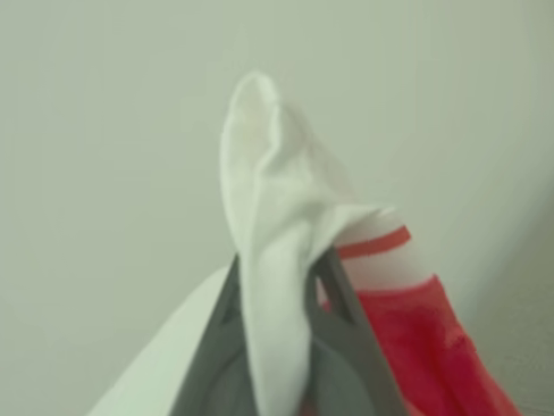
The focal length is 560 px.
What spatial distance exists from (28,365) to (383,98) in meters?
0.464

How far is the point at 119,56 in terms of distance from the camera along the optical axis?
49.8cm

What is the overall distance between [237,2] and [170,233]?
24.5 centimetres

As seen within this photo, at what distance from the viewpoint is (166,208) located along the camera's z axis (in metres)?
0.531

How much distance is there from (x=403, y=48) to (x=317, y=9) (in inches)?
5.20

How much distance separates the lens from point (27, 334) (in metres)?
0.459

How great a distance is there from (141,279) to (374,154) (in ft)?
1.000

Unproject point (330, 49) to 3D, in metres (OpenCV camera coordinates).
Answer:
(0.062, -0.181, 0.626)

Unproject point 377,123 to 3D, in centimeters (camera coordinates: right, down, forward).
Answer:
(12.1, -10.0, 66.1)

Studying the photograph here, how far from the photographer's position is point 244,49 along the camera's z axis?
22.42 inches

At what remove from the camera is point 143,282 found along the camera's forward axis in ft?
1.702

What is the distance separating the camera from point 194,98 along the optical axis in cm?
54.3

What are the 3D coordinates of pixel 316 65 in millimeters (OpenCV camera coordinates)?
(44, -159, 616)

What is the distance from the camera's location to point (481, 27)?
74.8 cm

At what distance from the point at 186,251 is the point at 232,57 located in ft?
0.659

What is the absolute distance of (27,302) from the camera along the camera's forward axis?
459mm

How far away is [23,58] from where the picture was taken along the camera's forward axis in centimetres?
44.9
